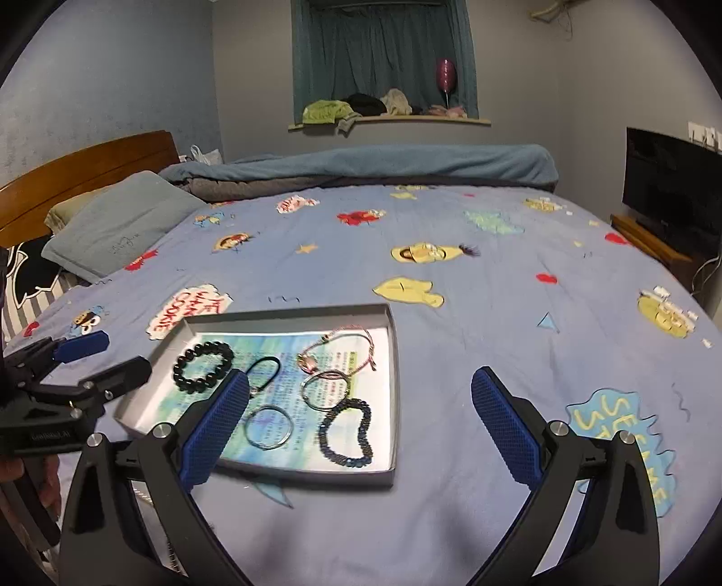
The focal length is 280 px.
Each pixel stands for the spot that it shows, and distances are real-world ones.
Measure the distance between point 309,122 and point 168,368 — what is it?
2.12 meters

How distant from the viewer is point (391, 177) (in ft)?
3.31

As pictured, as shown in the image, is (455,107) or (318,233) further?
(455,107)

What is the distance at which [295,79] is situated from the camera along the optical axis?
168.3 centimetres

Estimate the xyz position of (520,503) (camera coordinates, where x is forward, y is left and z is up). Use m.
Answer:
(0.132, -0.117, -0.150)

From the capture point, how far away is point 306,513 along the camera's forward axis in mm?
152

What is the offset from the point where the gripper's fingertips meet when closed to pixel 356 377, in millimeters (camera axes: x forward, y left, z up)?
(135, 2, -44)

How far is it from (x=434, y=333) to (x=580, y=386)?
7.05 inches

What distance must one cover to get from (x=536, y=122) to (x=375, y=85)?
1509 millimetres

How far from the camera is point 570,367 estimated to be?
0.22 metres

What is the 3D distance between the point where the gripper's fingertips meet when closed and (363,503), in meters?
0.12

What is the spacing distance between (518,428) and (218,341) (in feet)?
1.18

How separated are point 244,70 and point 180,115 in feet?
2.37

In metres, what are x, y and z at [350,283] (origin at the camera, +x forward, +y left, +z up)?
(0.428, 0.011, 0.019)

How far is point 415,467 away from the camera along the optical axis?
177 millimetres

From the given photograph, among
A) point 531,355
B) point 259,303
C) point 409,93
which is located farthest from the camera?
point 409,93

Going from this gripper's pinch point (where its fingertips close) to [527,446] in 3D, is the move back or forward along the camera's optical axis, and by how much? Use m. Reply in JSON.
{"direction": "back", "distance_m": 0.069}

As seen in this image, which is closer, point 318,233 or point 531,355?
point 531,355

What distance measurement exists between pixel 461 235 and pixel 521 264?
0.529ft

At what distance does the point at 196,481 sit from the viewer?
0.184 feet

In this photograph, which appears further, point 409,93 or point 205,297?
point 409,93

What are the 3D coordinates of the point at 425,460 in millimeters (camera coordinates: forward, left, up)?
(181, -52, -127)

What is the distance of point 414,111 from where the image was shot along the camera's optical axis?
197.7cm

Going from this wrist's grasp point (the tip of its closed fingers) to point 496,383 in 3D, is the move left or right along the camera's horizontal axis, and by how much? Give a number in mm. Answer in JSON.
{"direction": "right", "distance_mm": 51}

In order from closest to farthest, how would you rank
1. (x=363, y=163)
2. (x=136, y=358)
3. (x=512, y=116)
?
(x=136, y=358), (x=363, y=163), (x=512, y=116)

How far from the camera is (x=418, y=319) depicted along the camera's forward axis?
0.33m

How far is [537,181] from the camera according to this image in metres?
0.86
